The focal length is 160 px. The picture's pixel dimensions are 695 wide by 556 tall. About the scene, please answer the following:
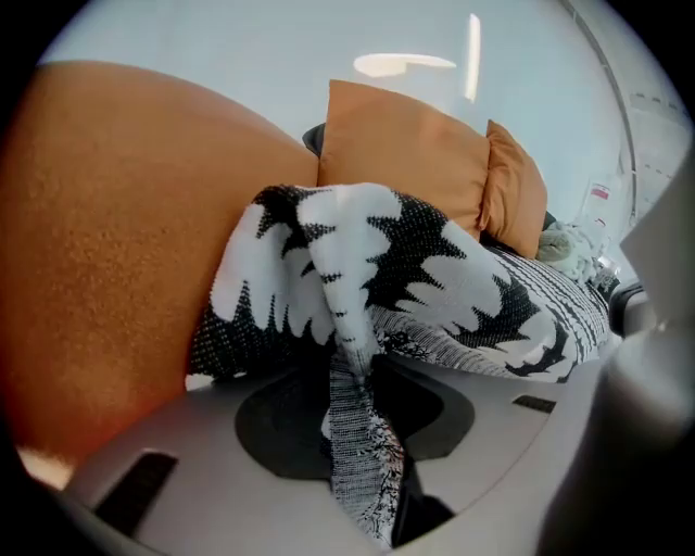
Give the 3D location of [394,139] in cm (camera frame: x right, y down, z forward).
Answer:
(10.0, -30.0, 28.8)

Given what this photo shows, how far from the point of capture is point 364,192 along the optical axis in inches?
2.63

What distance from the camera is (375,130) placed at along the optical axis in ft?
0.924

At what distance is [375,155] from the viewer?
11.96 inches

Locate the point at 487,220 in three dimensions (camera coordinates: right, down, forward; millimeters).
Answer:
(394, -161, 374)

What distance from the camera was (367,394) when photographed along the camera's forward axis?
9.2cm

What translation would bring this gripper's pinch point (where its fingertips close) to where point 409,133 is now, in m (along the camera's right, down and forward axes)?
(0.127, -0.374, 0.172)

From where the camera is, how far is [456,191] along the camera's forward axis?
1.135 feet

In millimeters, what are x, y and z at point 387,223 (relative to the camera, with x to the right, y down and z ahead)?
(18, -25, 73)

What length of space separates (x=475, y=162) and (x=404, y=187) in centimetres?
24.2

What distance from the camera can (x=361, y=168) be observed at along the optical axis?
0.317 m

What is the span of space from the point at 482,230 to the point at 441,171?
0.240 metres

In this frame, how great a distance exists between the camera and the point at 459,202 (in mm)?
359

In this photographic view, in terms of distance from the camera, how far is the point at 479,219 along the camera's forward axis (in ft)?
1.282

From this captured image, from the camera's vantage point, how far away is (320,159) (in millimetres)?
326

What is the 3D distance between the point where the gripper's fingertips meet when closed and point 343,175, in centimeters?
34.8

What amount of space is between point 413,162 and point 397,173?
45 millimetres

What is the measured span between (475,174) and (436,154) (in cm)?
14.2

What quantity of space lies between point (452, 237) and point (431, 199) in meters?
0.360

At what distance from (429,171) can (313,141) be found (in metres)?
0.317
